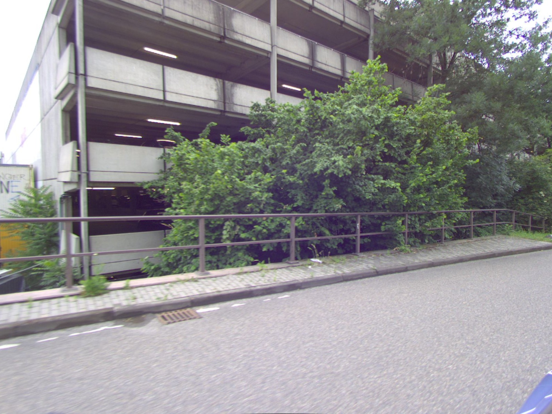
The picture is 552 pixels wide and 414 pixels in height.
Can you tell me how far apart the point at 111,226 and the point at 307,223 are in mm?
16958

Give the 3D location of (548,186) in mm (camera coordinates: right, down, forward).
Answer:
(14370, -1035, 17669)

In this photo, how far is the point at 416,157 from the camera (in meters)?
9.44

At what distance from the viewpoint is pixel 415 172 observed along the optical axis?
32.6 ft

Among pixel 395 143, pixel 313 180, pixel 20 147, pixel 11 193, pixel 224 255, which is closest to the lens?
pixel 224 255

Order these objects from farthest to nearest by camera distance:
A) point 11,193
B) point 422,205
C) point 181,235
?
point 11,193 > point 422,205 > point 181,235

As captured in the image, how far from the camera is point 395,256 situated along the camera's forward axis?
838cm

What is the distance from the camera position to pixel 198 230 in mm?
7244

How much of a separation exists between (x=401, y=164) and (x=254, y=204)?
5577mm

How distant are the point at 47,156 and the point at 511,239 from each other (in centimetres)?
1949

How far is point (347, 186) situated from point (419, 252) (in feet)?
8.57

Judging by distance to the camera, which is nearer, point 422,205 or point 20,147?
point 422,205

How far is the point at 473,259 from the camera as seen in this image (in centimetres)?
890

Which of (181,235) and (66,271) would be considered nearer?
(181,235)

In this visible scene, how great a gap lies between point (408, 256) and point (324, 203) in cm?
251

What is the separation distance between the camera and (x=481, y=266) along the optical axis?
8203 mm

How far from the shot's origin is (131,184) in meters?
11.8

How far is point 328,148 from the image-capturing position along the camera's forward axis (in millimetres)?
8045

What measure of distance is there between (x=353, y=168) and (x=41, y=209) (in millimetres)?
12435

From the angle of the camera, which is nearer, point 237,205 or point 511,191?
point 237,205

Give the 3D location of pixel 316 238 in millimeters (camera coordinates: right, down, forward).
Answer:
(954, 722, 8074)

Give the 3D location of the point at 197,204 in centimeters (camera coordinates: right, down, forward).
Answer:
(-167, -5, 737)

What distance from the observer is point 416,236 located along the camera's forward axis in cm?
1135
